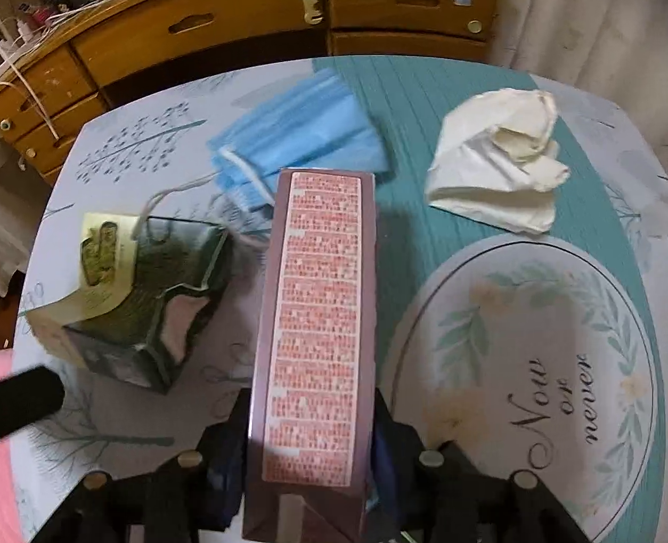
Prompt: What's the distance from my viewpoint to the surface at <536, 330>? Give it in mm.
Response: roughly 150mm

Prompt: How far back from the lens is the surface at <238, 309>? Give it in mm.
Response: roughly 158mm

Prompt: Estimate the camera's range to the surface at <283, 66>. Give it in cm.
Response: roughly 25.2cm

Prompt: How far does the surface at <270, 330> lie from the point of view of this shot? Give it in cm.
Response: roughly 9.9cm

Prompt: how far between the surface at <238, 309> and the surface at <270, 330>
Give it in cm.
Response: roughly 6.5cm

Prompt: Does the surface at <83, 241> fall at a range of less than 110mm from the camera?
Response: no

